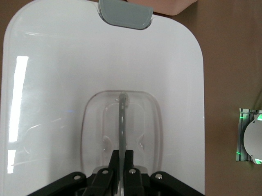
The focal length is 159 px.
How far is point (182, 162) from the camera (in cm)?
21.2
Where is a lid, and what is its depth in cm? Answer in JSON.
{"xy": [61, 81], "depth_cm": 19.3}
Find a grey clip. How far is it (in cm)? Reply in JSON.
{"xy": [125, 12], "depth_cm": 20.7}
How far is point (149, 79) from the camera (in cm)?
21.8
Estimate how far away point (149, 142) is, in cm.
21.3
